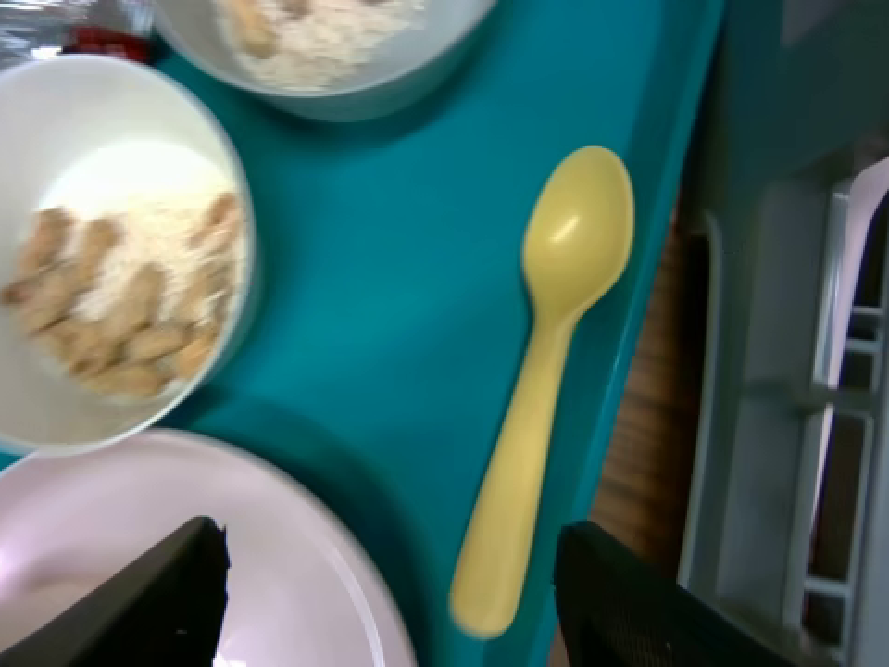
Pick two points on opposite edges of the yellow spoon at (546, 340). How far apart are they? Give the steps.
Actual size ≈ 16.0 cm
Opposite edges: (457, 623), (607, 151)
Size in pixels = sqrt((607 - 457)^2 + (623 - 151)^2) = 495 px
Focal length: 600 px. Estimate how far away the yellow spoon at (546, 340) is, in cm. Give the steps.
Depth = focal length * actual size / size in pixels = 600 * 16.0 / 495 = 19.4 cm
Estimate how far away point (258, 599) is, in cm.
20.5
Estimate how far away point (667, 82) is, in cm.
19.9
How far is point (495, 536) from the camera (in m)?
0.19
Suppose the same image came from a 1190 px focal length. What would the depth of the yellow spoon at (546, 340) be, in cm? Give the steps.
Depth = focal length * actual size / size in pixels = 1190 * 16.0 / 495 = 38.5 cm
